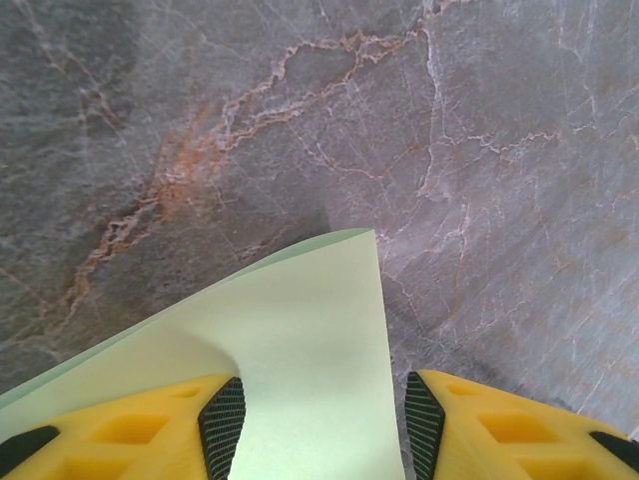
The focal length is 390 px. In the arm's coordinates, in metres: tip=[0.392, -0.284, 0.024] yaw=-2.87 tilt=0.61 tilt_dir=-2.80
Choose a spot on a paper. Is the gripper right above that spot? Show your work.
Paper: pixel (294, 324)
Going straight down, the gripper lands at: (300, 366)
Gap right in the image ~ -0.001 m
Gap up in the image ~ 0.013 m
Image right, in the arm's axes = (cos(yaw), sin(yaw)) = (cos(-2.87), sin(-2.87)) = (-0.963, -0.268)
Image up, in the arm's axes = (-sin(yaw), cos(yaw)) = (0.268, -0.963)
Move = gap right * image right + gap up * image up = -0.001 * (-0.963, -0.268) + 0.013 * (0.268, -0.963) = (0.004, -0.012) m
Goal = tip + move = (0.392, -0.284) + (0.004, -0.012) = (0.396, -0.296) m
Length of the move = sqrt(0.004**2 + (-0.012)**2) = 0.013 m
Lined up (within 0.02 m)? 0.013 < 0.02, so yes
